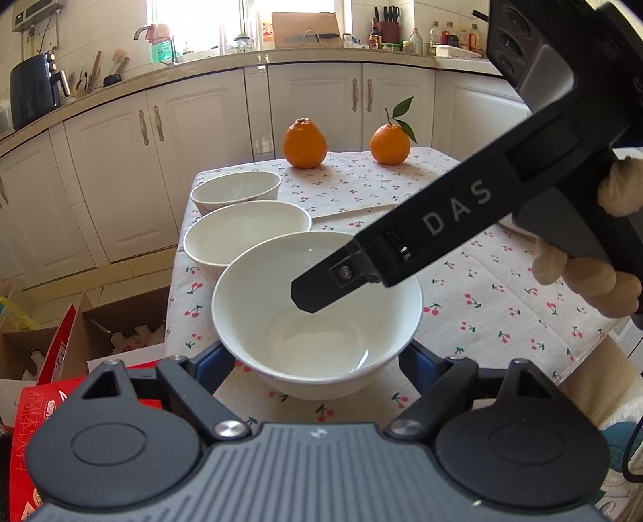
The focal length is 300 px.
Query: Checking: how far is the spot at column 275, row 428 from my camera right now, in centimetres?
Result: Maybe 6.0 centimetres.
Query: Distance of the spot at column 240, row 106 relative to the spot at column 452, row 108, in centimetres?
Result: They're about 87.7 centimetres apart.
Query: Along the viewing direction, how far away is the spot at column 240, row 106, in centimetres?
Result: 97.1 centimetres.
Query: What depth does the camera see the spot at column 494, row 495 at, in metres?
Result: Roughly 0.035 metres.
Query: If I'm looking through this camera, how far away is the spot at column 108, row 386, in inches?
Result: Looks like 2.9 inches.
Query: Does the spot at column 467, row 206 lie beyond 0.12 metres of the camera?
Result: no
